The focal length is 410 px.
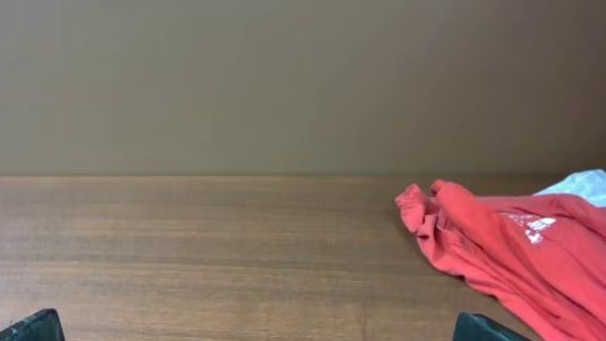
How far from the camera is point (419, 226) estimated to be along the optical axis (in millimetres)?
472

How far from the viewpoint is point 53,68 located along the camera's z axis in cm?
54.4

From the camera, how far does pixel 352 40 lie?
0.543 meters

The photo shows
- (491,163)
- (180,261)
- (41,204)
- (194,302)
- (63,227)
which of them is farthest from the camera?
(491,163)

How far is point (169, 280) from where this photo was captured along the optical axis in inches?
15.53

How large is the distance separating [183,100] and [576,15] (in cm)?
51.9

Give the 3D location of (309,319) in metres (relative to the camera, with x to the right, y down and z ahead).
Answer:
(0.005, 0.130, 0.352)

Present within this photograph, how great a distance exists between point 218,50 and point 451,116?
1.111 ft

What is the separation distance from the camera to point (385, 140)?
60.8 centimetres

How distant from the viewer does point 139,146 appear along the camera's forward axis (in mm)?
601

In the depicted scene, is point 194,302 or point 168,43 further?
point 168,43

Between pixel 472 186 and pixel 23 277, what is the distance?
22.52 inches

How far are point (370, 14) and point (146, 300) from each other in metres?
0.427

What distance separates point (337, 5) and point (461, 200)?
28.1 centimetres

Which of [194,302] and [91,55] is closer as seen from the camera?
[194,302]

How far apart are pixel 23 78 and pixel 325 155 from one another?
1.485ft

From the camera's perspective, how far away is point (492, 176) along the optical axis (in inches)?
24.55

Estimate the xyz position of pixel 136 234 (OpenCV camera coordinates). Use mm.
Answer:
(-201, 77, 471)

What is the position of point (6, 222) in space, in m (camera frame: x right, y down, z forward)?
(-0.384, 0.068, 0.488)

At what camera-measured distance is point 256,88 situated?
0.567 m

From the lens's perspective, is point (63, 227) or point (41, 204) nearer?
point (63, 227)

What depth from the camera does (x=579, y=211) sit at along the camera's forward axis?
1.585 feet

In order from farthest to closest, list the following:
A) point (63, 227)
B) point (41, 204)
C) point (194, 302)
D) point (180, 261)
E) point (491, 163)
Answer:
point (491, 163), point (41, 204), point (63, 227), point (180, 261), point (194, 302)
